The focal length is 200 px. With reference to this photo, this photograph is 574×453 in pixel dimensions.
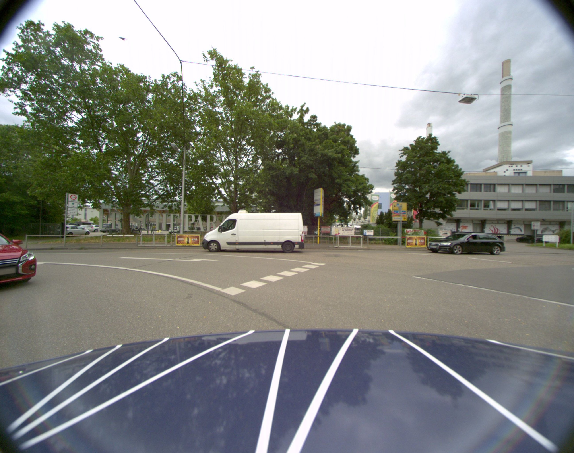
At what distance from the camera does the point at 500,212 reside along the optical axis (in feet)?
127

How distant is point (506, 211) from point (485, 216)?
12.9 feet

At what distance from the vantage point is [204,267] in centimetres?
789

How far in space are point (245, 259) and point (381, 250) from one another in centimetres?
1034

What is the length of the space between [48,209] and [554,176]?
273 feet

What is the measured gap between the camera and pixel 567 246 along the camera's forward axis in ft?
72.0

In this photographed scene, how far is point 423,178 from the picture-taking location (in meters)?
21.6

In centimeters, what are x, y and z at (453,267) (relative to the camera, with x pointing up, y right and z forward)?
(-165, 704, 860)

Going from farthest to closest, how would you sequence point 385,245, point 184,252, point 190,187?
point 190,187
point 385,245
point 184,252

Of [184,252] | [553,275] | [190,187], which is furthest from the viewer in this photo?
[190,187]

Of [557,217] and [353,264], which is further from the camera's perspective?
[557,217]

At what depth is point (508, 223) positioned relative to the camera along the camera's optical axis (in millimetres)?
41149

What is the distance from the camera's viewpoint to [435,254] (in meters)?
13.3

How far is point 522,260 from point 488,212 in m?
37.7

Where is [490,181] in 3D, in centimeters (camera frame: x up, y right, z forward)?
(914, 3892, 3875)

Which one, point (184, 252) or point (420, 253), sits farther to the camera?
point (420, 253)

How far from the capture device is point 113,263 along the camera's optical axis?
27.8 feet

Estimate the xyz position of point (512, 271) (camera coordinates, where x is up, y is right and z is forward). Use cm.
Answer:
(-171, 891, 800)

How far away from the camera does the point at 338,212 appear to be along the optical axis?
20.3 metres

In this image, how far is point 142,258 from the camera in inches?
392

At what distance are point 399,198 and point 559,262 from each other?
1261cm

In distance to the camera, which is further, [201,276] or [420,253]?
[420,253]

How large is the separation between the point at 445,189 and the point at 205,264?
72.1ft
